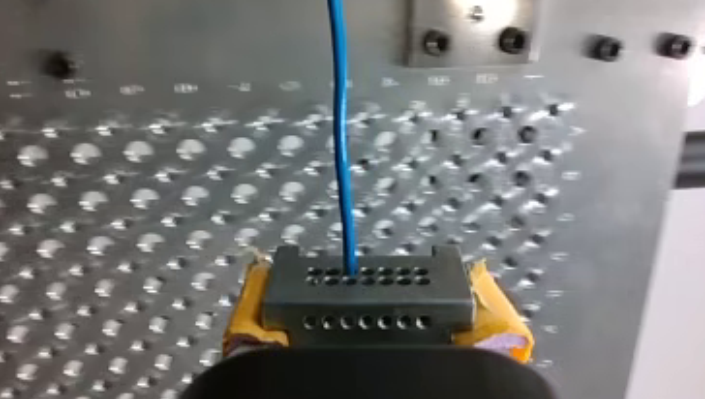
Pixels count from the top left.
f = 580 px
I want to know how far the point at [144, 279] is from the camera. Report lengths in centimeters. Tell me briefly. The camera is separated from the point at [144, 279] by 25.4 cm.
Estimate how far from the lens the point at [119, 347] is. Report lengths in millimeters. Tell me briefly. The estimated depth of the point at [119, 347] from the camera is 264 mm.
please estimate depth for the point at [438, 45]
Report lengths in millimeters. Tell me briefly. In camera coordinates, the point at [438, 45] has a depth of 226 mm.
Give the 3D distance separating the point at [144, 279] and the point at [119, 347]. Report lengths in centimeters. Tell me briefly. The distance from the point at [144, 279] to the point at [119, 347] is 3.7 cm.
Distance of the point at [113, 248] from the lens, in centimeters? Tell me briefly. Looking through the camera, the point at [113, 248] is about 24.7 cm away.
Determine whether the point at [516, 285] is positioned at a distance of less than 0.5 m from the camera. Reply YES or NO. YES
